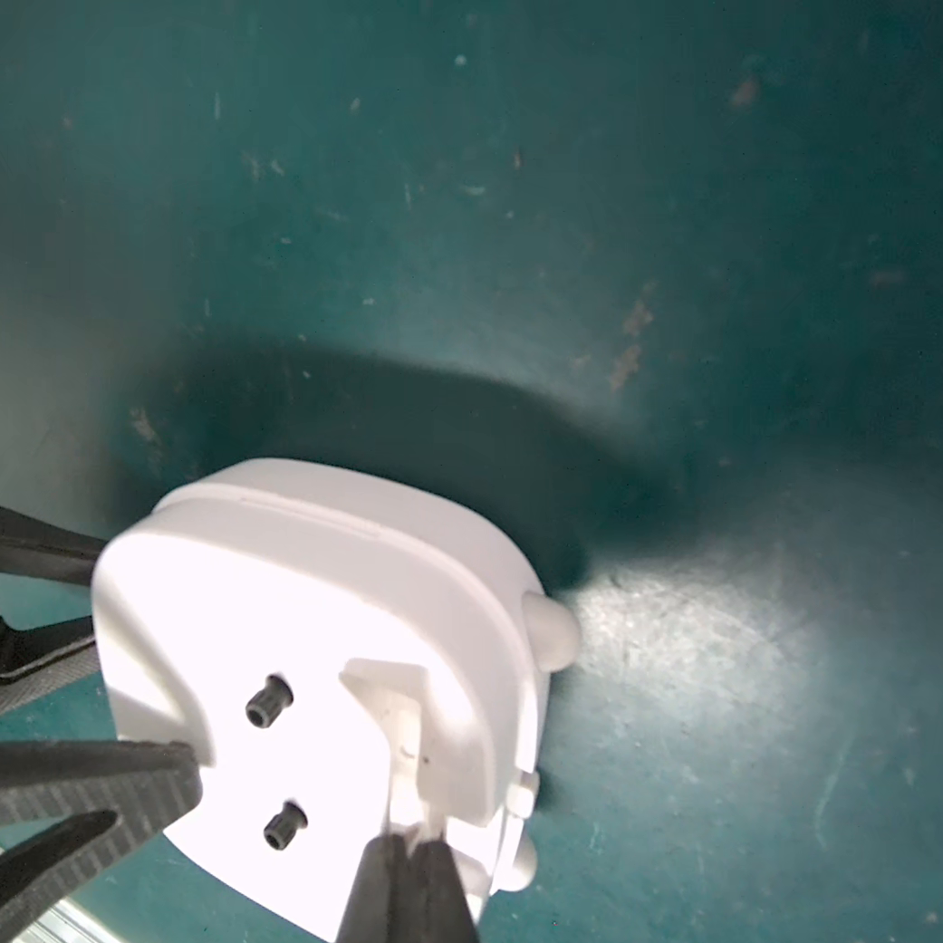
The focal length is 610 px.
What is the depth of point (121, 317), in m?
0.15
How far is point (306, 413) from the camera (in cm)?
13.7
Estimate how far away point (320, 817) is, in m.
0.12
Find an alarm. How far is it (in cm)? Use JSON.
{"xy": [315, 602], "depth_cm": 9.9}
